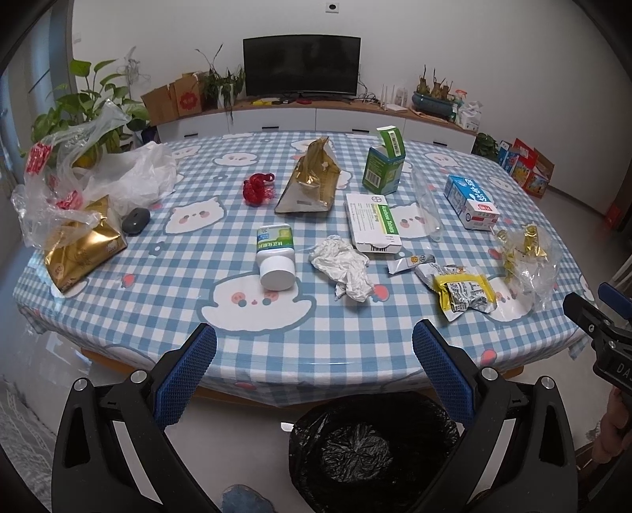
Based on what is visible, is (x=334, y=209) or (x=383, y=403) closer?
(x=334, y=209)

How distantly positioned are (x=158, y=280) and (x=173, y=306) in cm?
5.2

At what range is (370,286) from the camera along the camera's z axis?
23.2 centimetres

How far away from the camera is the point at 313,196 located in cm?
31.1

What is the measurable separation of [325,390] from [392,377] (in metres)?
0.069

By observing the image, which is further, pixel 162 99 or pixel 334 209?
pixel 162 99

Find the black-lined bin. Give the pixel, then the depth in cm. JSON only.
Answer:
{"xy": [371, 450], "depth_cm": 47.3}

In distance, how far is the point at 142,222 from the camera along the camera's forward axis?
0.323 m

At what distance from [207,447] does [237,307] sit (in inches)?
21.38

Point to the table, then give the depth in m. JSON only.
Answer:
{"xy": [316, 347], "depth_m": 0.224}

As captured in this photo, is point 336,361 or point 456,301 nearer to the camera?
point 336,361

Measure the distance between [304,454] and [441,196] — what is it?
51.0 cm

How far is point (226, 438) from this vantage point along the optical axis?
48.8 cm

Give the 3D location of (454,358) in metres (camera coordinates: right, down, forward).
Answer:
(0.052, 0.037, 0.074)

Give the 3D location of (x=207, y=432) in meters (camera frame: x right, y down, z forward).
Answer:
(-0.291, 0.474, 0.491)

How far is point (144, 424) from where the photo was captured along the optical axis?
1.69 inches

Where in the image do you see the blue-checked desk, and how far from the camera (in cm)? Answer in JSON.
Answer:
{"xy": [158, 284], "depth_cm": 26.3}

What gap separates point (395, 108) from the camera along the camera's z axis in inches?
51.43

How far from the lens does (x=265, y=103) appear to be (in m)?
1.270

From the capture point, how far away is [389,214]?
328 mm
